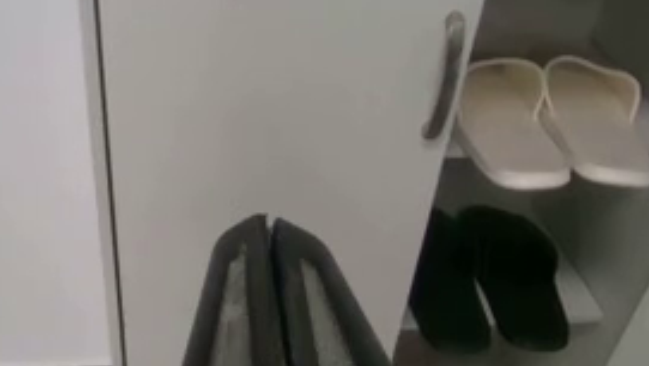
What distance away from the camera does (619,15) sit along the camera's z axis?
94.7 centimetres

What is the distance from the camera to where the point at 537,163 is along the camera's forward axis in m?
0.718

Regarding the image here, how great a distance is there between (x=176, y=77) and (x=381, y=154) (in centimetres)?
18.1

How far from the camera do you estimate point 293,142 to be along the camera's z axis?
0.624 metres

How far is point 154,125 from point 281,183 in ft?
0.387

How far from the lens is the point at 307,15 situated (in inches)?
22.30

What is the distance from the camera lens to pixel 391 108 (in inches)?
24.76

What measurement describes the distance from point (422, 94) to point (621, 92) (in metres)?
0.276

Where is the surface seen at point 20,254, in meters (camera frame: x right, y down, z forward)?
(-0.411, 0.094, 1.010)

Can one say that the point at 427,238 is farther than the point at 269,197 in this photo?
Yes

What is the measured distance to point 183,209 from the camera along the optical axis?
635 mm

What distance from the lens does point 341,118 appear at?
0.622 meters

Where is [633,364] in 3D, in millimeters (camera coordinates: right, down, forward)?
(329, 198, 885)

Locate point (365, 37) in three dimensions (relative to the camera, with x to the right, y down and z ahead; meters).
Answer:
(0.026, -0.103, 0.588)

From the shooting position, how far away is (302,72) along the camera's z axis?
1.940 ft

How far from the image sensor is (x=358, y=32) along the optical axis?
0.584 m

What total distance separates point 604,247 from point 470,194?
7.49 inches

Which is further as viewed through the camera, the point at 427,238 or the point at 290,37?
the point at 427,238

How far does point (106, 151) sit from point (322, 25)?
0.597 ft

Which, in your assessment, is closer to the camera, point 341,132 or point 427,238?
point 341,132

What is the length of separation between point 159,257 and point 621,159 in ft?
1.360
